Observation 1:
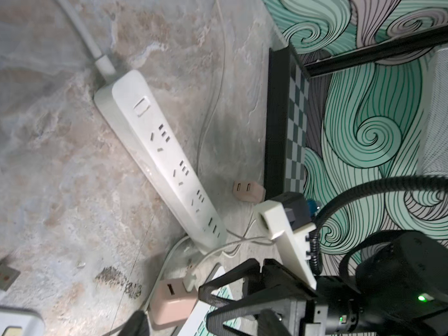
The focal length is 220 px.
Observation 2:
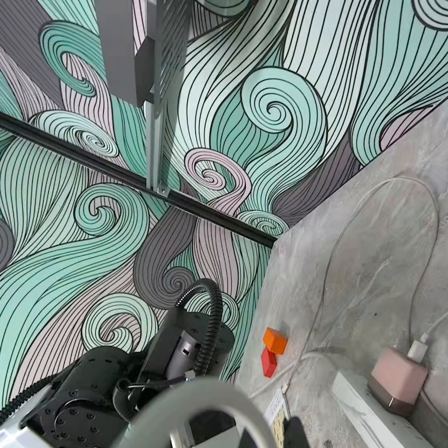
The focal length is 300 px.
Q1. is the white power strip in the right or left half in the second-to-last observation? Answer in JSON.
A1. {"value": "left"}

